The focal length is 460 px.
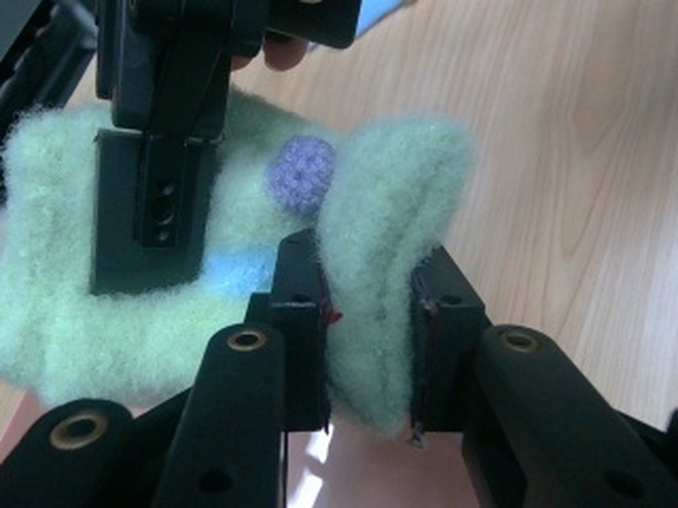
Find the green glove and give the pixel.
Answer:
(85, 318)

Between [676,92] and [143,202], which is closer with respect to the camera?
[143,202]

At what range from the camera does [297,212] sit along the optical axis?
0.318ft

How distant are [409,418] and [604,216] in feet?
0.626

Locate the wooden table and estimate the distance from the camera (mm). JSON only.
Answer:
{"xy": [609, 191], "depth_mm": 234}

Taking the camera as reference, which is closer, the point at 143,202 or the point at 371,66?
the point at 143,202

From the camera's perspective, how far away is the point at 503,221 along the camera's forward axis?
0.810ft

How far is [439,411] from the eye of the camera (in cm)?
8.1

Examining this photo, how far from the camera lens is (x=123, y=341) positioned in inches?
3.66

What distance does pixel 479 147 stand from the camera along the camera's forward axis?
0.269m

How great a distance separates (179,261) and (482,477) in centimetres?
6.8

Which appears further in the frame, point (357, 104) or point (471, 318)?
point (357, 104)

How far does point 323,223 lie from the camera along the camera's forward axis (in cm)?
9.3

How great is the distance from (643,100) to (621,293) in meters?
0.106

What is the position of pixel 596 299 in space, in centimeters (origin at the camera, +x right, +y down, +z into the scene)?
(11.8, 2.1, 21.7)

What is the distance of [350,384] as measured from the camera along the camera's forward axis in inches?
3.37

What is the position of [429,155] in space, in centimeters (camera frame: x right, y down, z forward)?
(1.6, -1.8, 8.5)

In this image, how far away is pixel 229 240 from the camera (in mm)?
98
